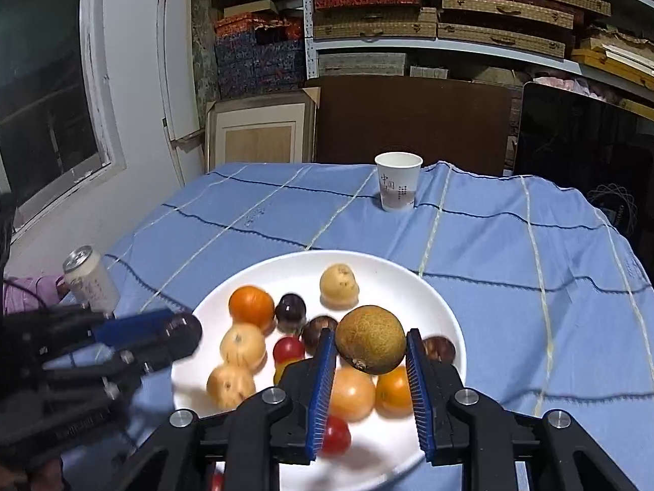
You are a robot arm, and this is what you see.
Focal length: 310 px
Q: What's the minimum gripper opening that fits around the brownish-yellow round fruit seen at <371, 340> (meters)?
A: 0.028 meters.
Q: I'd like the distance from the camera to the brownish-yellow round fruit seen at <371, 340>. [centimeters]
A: 11.1 centimeters.
